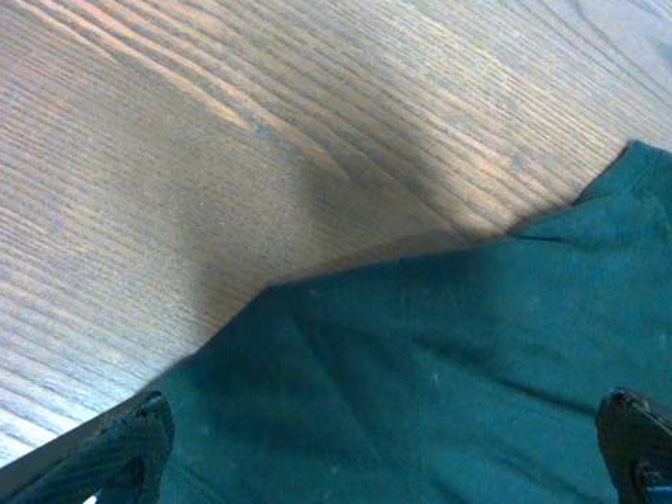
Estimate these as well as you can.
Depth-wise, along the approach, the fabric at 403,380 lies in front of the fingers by 4.6 in.
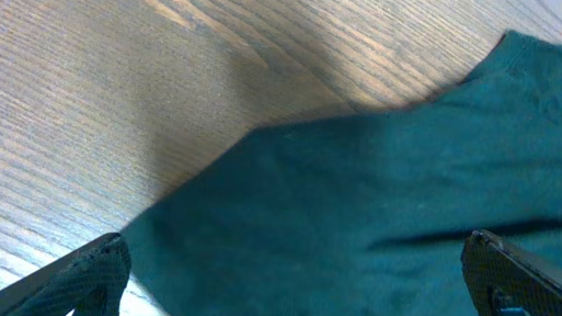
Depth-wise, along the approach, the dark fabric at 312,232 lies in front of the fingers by 4.5 in.
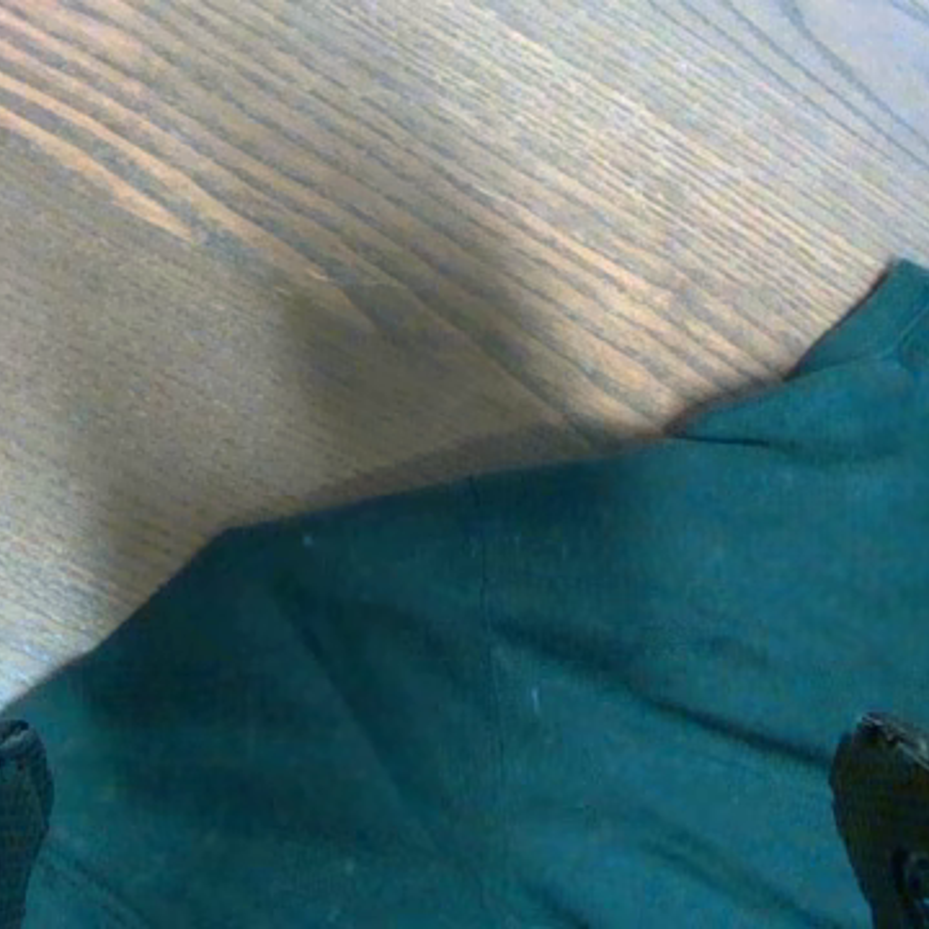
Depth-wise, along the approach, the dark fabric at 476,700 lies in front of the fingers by 4.6 in.
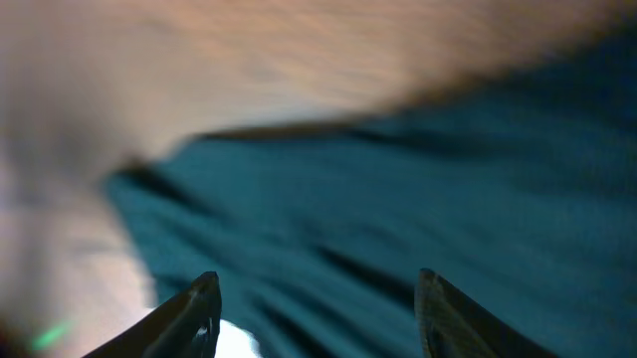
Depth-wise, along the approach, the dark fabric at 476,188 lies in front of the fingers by 4.3 in.
